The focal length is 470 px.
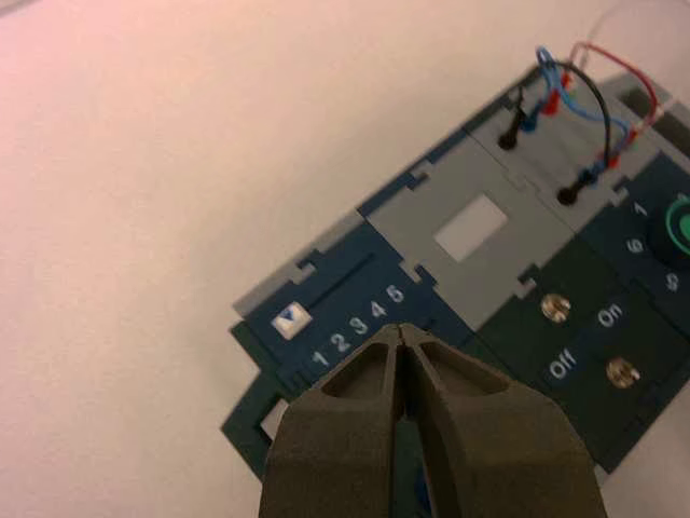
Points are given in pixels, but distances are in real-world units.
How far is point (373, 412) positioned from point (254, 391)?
20.5 cm

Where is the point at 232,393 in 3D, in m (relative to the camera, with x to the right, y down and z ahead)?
(-0.085, 0.102, 0.358)

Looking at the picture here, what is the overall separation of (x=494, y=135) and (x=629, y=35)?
27.8 cm

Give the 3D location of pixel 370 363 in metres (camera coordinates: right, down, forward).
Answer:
(0.006, 0.024, 0.106)

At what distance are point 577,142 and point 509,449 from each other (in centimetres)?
31.5

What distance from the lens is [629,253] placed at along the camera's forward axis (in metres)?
0.30

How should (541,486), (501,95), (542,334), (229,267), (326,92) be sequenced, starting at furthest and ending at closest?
1. (326,92)
2. (229,267)
3. (501,95)
4. (542,334)
5. (541,486)

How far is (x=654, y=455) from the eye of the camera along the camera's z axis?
1.115 feet

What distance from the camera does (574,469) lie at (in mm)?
68

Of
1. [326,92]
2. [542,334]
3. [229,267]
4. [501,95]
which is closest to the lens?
[542,334]

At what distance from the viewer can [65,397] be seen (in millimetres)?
358

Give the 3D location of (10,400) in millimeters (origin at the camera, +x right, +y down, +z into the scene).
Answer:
(-248, 106, 357)

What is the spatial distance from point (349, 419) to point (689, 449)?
39.0 centimetres

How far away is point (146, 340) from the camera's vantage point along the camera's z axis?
37.1 centimetres

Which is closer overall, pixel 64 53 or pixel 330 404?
pixel 330 404

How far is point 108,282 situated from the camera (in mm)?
386

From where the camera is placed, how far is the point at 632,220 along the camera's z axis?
308 mm

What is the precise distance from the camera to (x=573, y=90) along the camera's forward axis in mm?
344

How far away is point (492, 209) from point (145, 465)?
0.31 meters

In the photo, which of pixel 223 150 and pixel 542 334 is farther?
pixel 223 150

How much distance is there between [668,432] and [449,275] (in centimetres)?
22.7

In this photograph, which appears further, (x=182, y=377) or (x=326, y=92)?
(x=326, y=92)

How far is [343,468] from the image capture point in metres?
0.07
